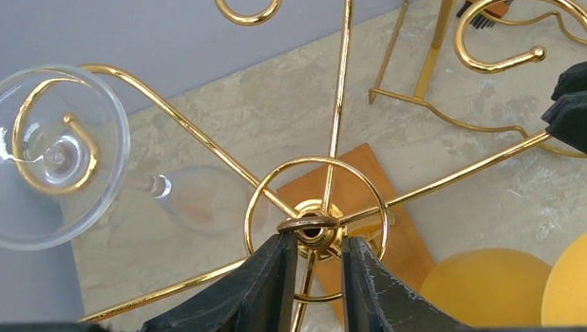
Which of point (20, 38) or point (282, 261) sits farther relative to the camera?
point (20, 38)

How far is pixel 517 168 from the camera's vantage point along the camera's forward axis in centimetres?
45.0

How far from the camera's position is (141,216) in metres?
0.534

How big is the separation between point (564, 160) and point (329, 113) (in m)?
0.284

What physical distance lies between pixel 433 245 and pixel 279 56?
1.017 feet

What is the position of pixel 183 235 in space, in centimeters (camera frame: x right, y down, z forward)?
(-13.2, 8.6, 51.6)

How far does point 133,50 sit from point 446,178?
0.378 metres

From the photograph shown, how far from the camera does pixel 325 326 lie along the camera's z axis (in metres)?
0.454

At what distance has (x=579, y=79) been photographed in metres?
0.140

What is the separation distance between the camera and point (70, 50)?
0.446m

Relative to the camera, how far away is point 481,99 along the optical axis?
47.9cm

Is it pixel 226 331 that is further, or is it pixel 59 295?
pixel 59 295

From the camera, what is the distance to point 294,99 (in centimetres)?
53.0

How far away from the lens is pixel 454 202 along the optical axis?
457 millimetres

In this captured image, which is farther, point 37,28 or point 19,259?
point 19,259

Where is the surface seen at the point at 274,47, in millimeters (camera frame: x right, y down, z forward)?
(-24, -152, 536)

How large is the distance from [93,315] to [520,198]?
0.516m
